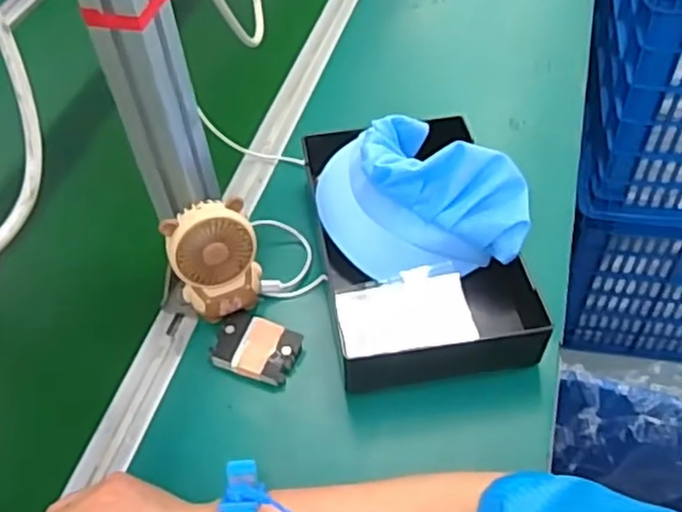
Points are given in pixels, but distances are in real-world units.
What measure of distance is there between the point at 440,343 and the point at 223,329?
0.606ft

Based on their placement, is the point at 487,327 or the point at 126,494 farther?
the point at 487,327

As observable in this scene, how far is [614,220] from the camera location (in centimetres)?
122.6

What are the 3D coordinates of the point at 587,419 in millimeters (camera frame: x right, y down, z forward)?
(268, 178, 756)

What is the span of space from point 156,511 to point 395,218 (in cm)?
31.2

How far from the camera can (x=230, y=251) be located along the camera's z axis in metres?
0.562

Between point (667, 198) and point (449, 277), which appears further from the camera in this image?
point (667, 198)

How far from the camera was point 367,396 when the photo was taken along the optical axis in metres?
0.570

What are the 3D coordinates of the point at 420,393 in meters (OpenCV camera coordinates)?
(0.066, 0.114, 0.576)

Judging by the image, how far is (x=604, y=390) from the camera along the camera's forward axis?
742 millimetres

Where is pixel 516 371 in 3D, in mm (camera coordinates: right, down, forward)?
(147, 97, 581)

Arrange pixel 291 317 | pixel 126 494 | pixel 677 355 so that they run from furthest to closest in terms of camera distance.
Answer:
pixel 677 355 → pixel 291 317 → pixel 126 494

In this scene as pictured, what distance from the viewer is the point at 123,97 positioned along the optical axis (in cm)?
50.3

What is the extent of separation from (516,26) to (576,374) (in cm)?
46.9

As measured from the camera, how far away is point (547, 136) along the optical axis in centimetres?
77.7

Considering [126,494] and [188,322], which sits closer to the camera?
[126,494]

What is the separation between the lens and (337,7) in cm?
96.5

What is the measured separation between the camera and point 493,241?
596 mm

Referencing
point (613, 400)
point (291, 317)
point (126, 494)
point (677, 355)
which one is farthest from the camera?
point (677, 355)

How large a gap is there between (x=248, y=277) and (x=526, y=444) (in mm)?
262

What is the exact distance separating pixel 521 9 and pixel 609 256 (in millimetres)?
555

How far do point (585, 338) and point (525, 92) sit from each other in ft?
2.659

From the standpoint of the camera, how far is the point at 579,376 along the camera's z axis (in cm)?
75.5
